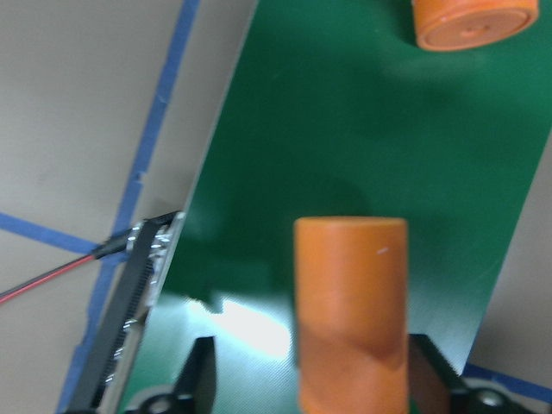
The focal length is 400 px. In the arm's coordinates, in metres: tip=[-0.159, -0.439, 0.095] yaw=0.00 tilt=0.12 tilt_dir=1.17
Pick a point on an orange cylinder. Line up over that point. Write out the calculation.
Orange cylinder: at (349, 258)
Spot straight below the gripper: (309, 352)
Gap right in the picture ≈ 0.015 m
Gap up in the picture ≈ 0.038 m
Picture right, in the arm's axes = (cos(yaw), sin(yaw)) = (cos(0.00), sin(0.00)) = (1.000, 0.000)
Picture up, in the arm's axes = (-sin(yaw), cos(yaw)) = (0.000, 1.000)
Move = gap right × picture right + gap up × picture up = 0.015 × (1.000, 0.000) + 0.038 × (0.000, 1.000) = (0.015, 0.038) m
Target = tip + move = (-0.159, -0.439) + (0.015, 0.038) = (-0.144, -0.401) m
Length of the move = √(0.015² + 0.038²) = 0.041 m
Already lined up (within 0.02 m)? 0.041 ≥ 0.02, so no
